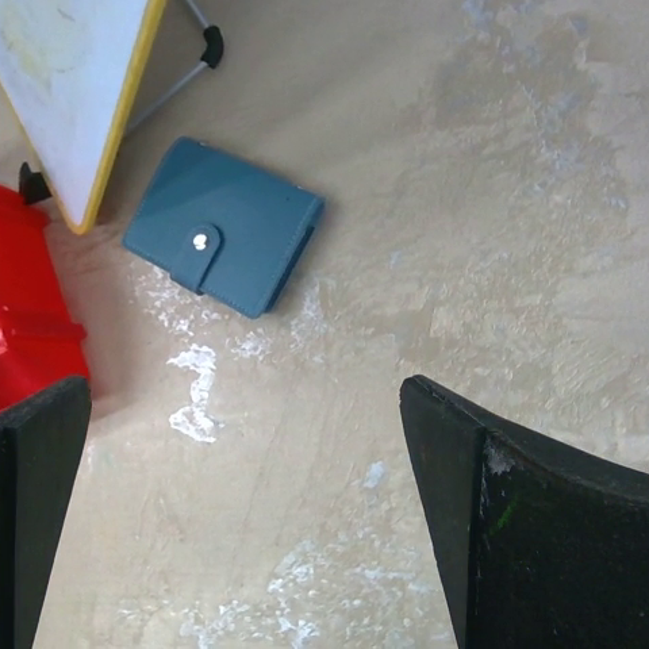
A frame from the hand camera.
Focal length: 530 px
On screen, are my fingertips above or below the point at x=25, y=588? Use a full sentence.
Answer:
The fingertips appear above the point at x=25, y=588 in the image.
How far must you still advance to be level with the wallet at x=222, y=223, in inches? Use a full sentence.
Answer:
The gripper's remaining advance to be level with the wallet at x=222, y=223 is 6.3 inches.
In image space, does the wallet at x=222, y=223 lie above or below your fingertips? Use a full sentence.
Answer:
In the photo, the wallet at x=222, y=223 is above the fingertips.
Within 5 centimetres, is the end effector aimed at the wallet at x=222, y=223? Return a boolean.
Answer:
false
